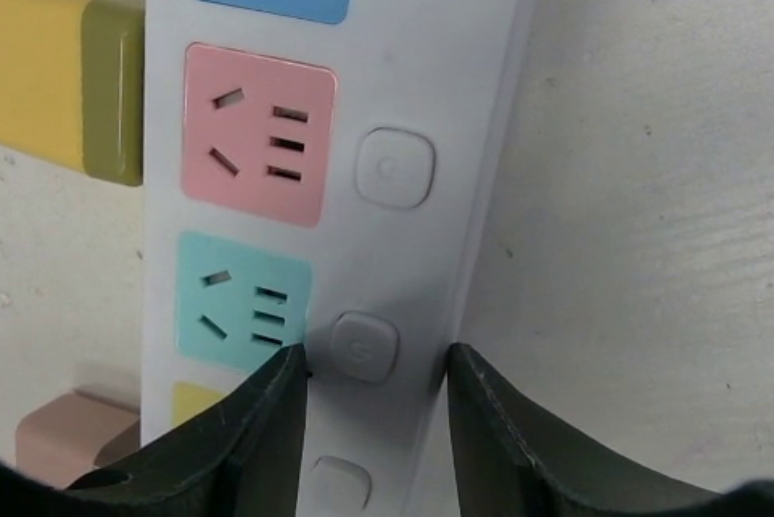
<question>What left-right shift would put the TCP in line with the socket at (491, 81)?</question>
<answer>0.021 m right.</answer>
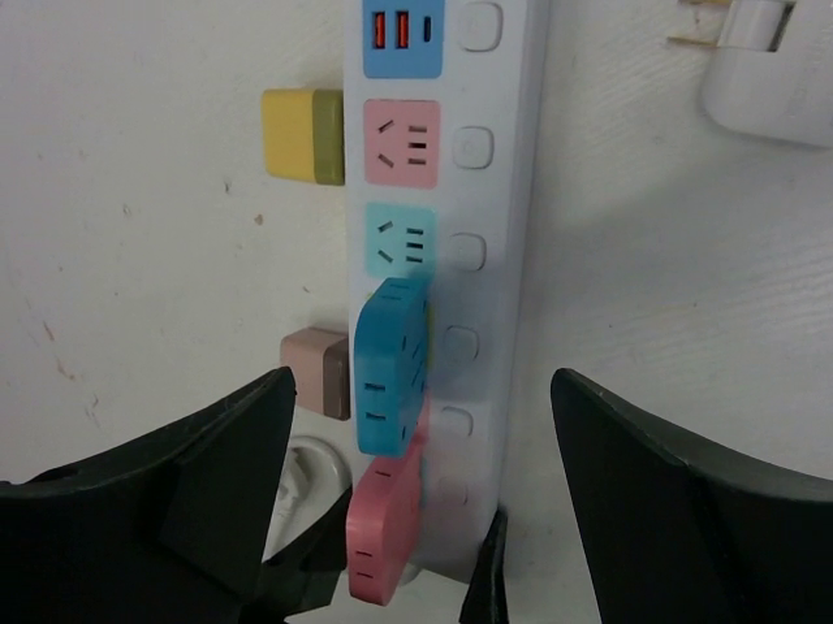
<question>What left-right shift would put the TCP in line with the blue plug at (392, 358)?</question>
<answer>0.011 m left.</answer>
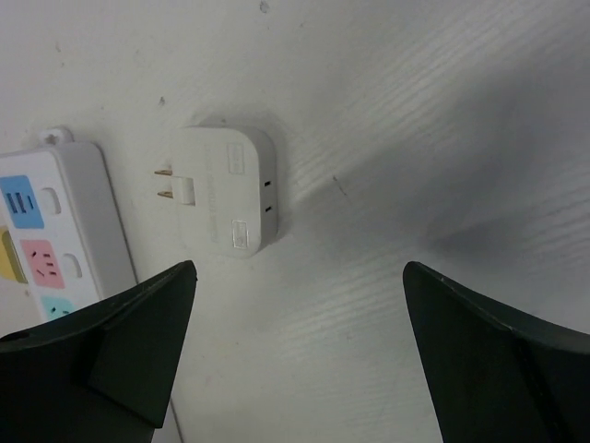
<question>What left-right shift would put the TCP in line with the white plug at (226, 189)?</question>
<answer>0.035 m left.</answer>
